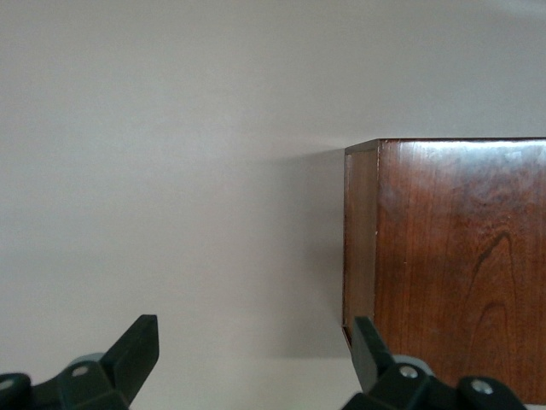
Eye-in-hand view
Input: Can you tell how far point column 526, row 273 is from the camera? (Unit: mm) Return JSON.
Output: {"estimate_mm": 406}
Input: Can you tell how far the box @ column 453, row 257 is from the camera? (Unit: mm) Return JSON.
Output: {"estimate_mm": 404}
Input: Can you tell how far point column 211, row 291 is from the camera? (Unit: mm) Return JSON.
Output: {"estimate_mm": 634}
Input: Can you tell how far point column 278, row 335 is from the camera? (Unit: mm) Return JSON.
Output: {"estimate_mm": 643}
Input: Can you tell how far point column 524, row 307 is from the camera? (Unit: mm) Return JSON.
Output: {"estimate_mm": 411}
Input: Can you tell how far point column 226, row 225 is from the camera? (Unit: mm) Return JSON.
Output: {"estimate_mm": 619}
